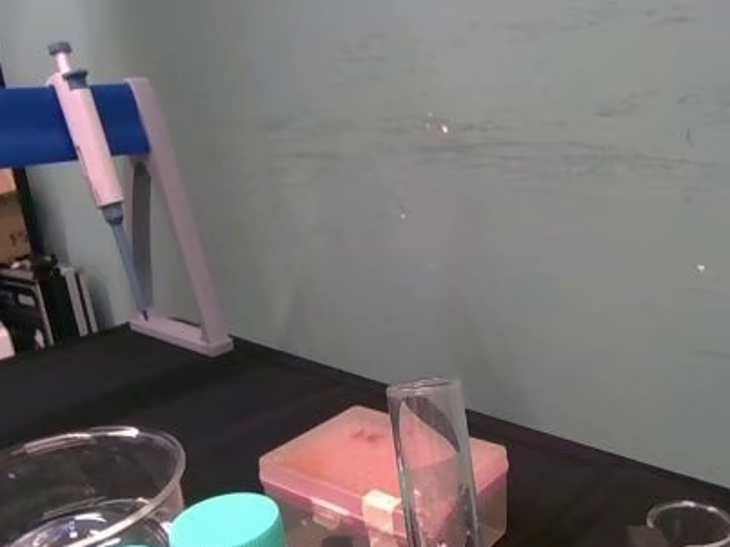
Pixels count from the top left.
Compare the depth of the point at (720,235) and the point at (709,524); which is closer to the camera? the point at (709,524)
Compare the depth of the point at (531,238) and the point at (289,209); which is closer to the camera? the point at (531,238)
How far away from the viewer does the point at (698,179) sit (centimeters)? 65.5 cm
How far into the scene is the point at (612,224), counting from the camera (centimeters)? 73.4 cm
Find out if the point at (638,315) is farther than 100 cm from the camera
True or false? false
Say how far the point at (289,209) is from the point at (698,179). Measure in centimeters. 64.9 cm
